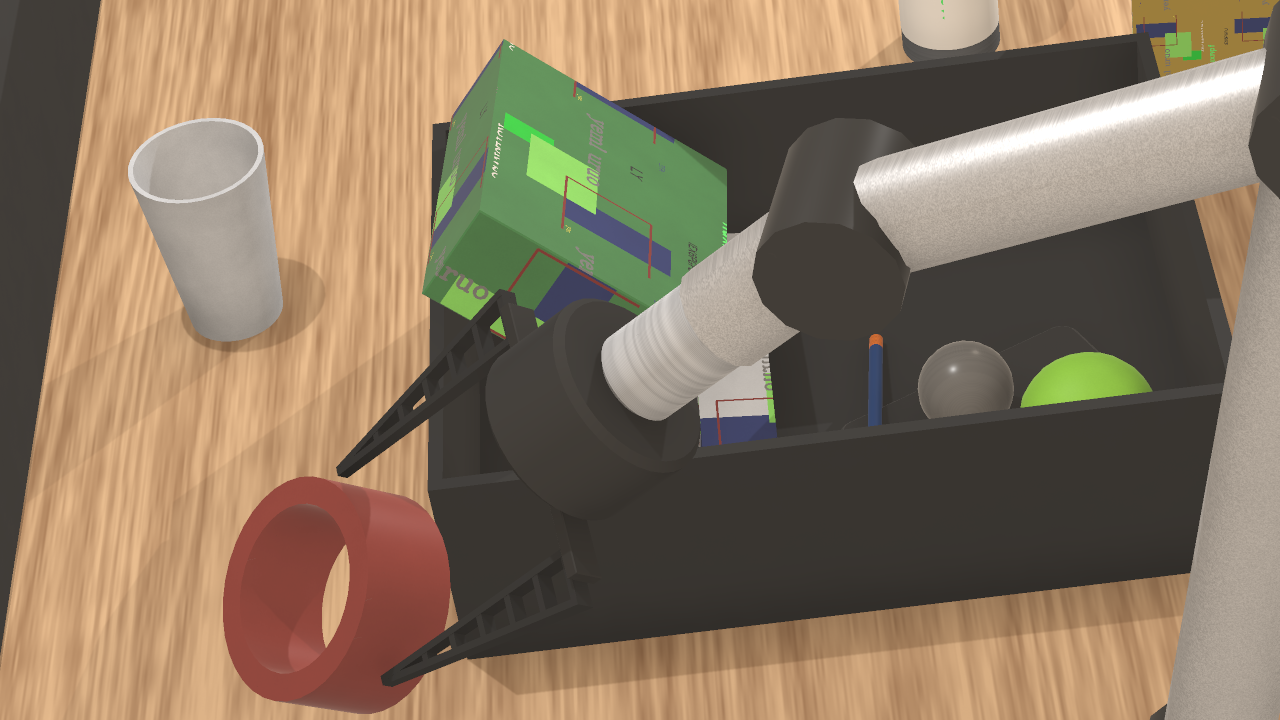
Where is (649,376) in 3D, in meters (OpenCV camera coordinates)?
(0.004, 0.007, 1.320)

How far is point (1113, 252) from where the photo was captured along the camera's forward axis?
6.034 ft

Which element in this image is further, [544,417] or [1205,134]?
[544,417]

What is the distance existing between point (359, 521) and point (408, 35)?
28.87 inches

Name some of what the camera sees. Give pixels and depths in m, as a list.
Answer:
- box [564,198]: 1.661 m
- cup [213,223]: 1.818 m

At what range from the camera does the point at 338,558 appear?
173.7 cm

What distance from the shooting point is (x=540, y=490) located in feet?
4.397

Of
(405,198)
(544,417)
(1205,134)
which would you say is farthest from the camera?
(405,198)

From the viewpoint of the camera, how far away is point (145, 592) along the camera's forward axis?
1.736m

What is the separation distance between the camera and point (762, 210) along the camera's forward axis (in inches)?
73.10

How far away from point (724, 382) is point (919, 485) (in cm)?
16.2

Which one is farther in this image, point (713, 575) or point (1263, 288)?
point (713, 575)

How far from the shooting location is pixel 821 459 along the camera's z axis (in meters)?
1.587

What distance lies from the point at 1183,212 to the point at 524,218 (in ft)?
1.123

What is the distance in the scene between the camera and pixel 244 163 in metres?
1.868

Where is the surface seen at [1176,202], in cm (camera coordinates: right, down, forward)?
(19.7, -5.8, 119.2)

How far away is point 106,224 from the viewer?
1.986m

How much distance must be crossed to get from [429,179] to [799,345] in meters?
0.290
